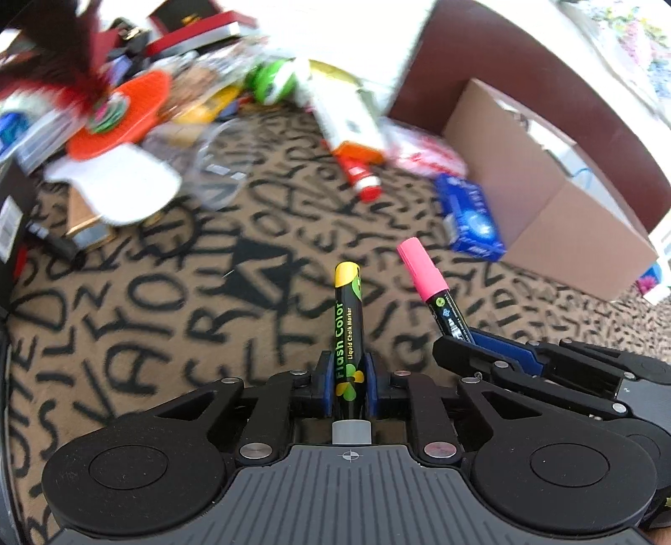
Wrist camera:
* **far object the orange brush near (124, 123) vs the lettered cloth near (126, 302):** orange brush
* **distance from camera to the yellow-capped black chalk marker near (348, 310) (centimeters):** 15.1
* **the pink marker near (427, 281) camera depth (centimeters):** 18.4
* **larger camera distance pixel (539, 317) or pixel (607, 305):** pixel (607, 305)
* **est. distance the lettered cloth near (126, 302) to the yellow-capped black chalk marker near (348, 310) (centimeters):** 13.2
* **camera-to-pixel (464, 241) distance (centimeters):** 27.6
* **pixel (582, 379) camera range (centimeters):** 12.4
* **range to pixel (163, 135) (centimeters):** 18.7
